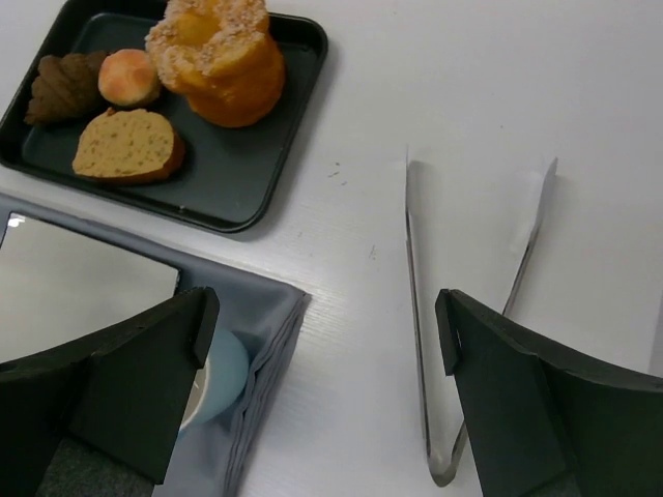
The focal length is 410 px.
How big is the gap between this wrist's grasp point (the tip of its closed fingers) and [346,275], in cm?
21.5

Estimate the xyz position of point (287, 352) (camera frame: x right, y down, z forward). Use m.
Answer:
(-0.046, 0.092, 0.351)

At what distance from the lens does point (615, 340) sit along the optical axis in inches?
12.41

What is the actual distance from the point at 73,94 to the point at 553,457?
0.517 m

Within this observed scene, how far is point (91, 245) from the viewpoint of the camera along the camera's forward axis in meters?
0.398

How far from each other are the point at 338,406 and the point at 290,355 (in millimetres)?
58

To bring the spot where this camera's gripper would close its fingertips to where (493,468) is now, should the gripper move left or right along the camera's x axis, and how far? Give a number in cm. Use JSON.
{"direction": "right", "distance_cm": 4.5}

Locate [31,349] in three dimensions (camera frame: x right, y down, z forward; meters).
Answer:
(-0.294, 0.099, 0.383)

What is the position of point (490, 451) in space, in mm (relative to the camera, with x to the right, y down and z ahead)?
(39, 53, 104)

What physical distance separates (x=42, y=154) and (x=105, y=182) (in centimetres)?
10.2

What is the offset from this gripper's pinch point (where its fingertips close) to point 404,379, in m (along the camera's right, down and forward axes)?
(0.058, 0.091, 0.185)

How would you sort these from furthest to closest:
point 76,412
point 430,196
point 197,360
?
point 430,196
point 197,360
point 76,412

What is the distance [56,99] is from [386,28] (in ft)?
1.173

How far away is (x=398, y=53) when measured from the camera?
412mm

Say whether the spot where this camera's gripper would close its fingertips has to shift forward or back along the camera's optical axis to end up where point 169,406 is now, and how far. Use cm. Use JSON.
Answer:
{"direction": "back", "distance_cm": 3.2}

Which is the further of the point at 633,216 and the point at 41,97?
the point at 41,97

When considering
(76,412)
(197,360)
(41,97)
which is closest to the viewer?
(76,412)

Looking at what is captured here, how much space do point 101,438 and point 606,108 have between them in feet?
1.426

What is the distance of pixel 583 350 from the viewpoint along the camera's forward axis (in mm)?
317

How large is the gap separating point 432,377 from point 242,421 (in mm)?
161

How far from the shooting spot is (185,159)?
42.2 cm

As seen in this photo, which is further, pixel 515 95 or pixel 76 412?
pixel 515 95

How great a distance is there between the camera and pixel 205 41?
15.18 inches

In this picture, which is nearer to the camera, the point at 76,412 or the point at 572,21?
the point at 76,412

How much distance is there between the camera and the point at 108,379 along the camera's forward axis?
87 millimetres

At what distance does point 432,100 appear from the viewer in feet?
1.289

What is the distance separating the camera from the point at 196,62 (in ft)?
1.161
